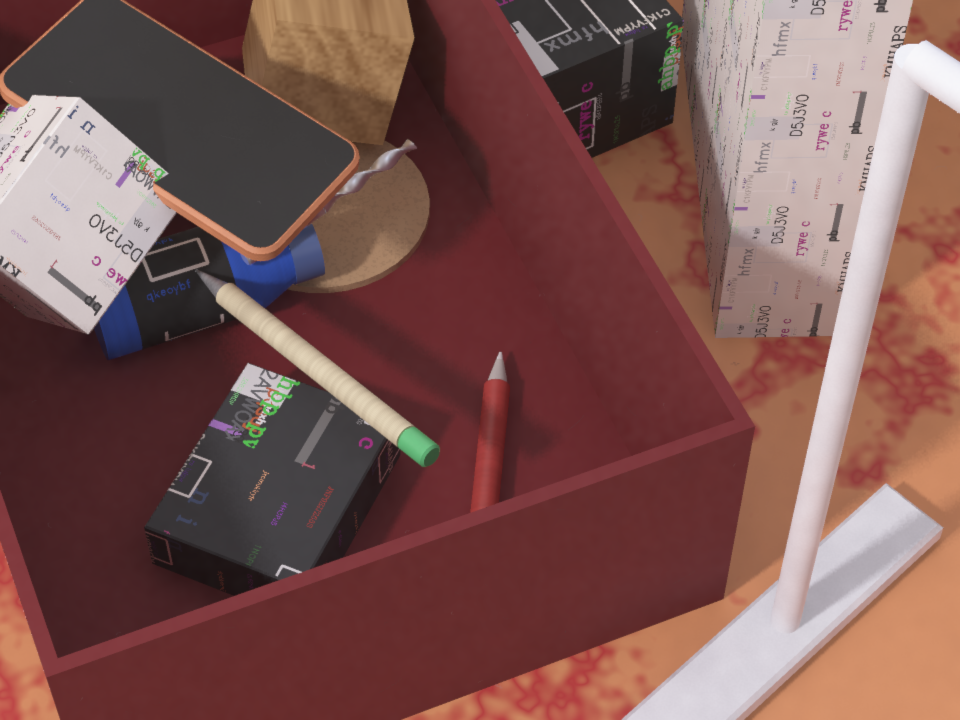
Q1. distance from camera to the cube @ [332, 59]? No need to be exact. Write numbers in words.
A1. Ninety-three centimetres.

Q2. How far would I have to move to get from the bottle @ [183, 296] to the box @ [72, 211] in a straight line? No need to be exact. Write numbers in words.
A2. Eight centimetres.

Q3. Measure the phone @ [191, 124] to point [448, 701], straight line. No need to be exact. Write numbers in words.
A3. Twenty-six centimetres.

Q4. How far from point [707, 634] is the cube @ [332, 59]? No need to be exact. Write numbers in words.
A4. Thirty centimetres.

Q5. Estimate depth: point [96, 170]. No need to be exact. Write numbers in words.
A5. Eighty-four centimetres.

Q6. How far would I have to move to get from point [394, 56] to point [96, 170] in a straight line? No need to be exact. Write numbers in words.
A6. Sixteen centimetres.

